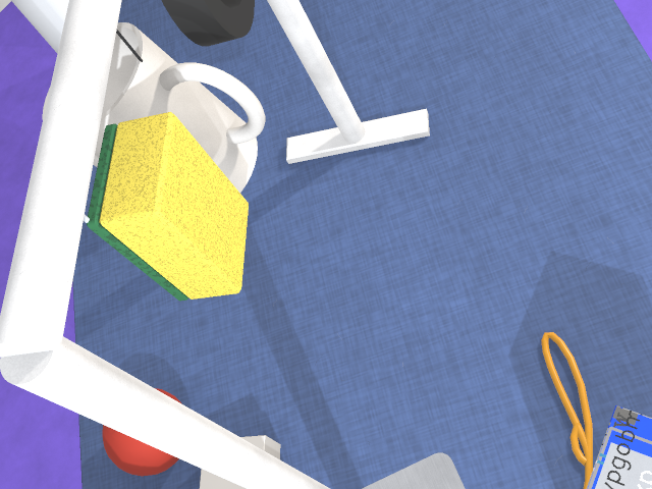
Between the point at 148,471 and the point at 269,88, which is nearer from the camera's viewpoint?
the point at 148,471

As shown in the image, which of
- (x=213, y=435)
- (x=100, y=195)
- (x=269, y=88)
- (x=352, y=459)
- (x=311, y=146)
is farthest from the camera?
(x=269, y=88)

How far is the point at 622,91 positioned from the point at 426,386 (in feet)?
1.156

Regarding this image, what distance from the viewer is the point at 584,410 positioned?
63.7 cm

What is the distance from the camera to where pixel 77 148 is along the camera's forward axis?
0.328m

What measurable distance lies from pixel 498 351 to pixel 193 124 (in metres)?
0.374

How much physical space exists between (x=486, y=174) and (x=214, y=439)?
1.531 ft

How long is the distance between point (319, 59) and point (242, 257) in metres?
0.362

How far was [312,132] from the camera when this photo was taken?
33.89 inches

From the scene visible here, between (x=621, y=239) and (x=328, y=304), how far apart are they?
0.921ft

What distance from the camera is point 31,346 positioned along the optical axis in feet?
0.943

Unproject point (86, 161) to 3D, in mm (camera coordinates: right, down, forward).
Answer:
(-102, -35, 330)

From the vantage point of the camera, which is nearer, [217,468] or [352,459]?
[217,468]

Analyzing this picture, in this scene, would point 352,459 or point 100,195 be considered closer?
point 100,195

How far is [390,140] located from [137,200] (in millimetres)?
516

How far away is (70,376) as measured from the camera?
0.300m

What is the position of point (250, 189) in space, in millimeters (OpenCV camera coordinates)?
(-85, -61, 870)

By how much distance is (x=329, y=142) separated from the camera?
2.778ft

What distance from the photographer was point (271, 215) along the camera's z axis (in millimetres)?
844

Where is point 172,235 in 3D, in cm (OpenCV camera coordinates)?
(-6.9, -0.4, 34.9)

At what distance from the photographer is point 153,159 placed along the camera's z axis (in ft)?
1.142

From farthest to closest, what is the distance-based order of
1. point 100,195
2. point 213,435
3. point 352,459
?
1. point 352,459
2. point 213,435
3. point 100,195

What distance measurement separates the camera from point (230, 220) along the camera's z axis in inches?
15.85
